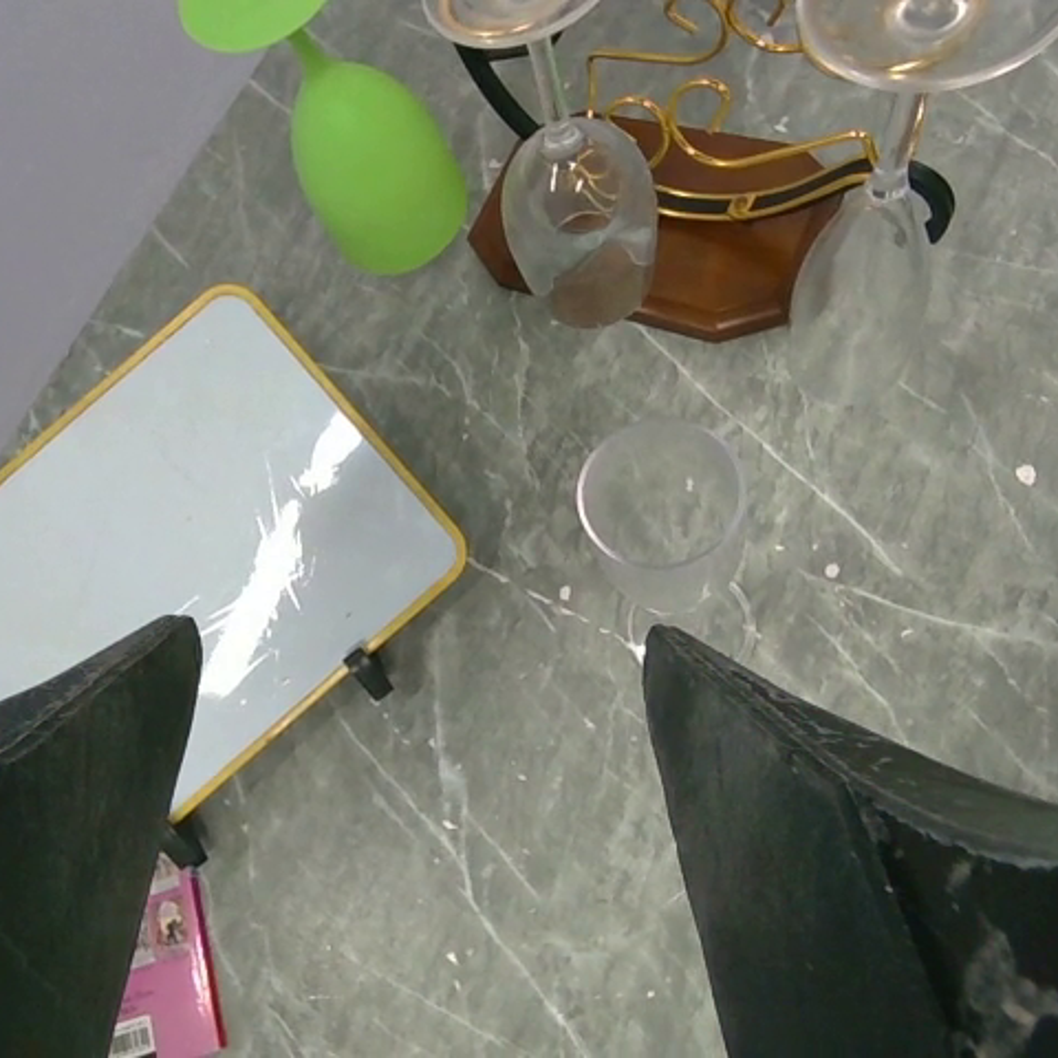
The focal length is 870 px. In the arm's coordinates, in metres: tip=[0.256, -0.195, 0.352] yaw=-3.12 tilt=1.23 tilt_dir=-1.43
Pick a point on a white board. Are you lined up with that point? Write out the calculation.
White board: pixel (276, 549)
Spot straight below the gripper: (641, 780)
Offset right in the image ≈ -0.185 m
Offset up in the image ≈ 0.123 m
Image right, in the arm's axes = (cos(yaw), sin(yaw)) = (cos(-3.12), sin(-3.12)) = (-1.000, -0.022)
Image up, in the arm's axes = (-sin(yaw), cos(yaw)) = (0.022, -1.000)
Move = offset right * image right + offset up * image up = -0.185 * (-1.000, -0.022) + 0.123 * (0.022, -1.000) = (0.188, -0.119) m
Target = tip + move = (0.256, -0.195) + (0.188, -0.119) = (0.444, -0.314) m
Distance to move = sqrt(0.188^2 + (-0.119)^2) = 0.222 m
Lined up (within 0.02 m)? 0.222 >= 0.02, so no
